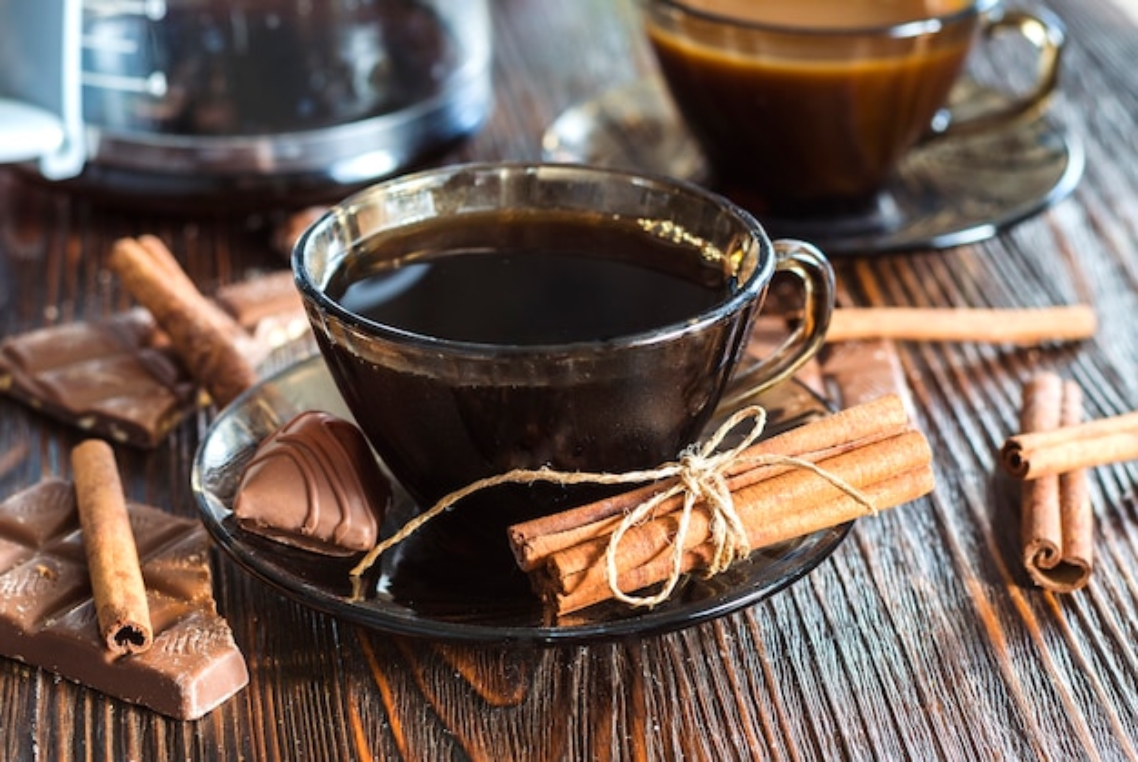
Q1. How wide is the chocolate truffle from the gripper's point of view in centimeters? No need to be exact.
A1. 3

Q2. The length of the glass coffee cup at pixel [540, 320] is what in centimeters? No need to be exact.
A2. 11

